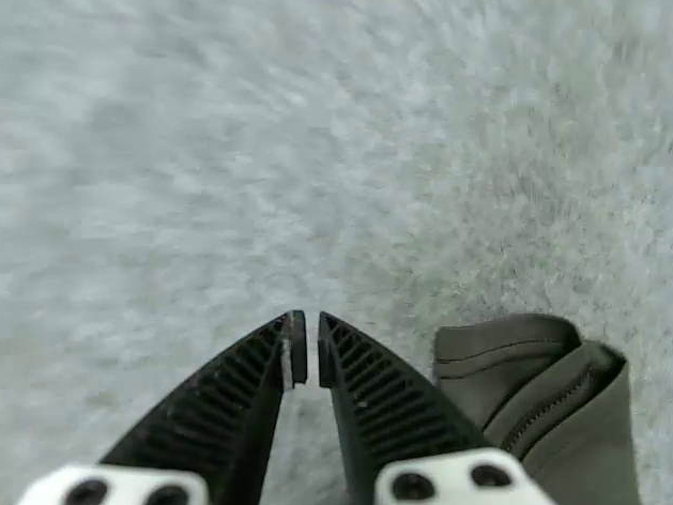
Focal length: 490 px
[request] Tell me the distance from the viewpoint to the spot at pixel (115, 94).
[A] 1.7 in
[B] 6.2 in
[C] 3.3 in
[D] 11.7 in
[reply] [B]
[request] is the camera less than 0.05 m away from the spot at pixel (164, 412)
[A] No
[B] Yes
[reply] [A]
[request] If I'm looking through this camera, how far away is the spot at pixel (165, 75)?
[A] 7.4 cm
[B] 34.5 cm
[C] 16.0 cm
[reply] [C]
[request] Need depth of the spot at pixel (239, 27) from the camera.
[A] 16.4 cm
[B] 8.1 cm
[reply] [A]
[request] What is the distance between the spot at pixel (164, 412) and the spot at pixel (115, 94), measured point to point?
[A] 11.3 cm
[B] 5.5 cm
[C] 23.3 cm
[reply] [A]
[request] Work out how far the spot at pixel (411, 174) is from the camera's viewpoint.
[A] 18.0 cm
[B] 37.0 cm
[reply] [A]
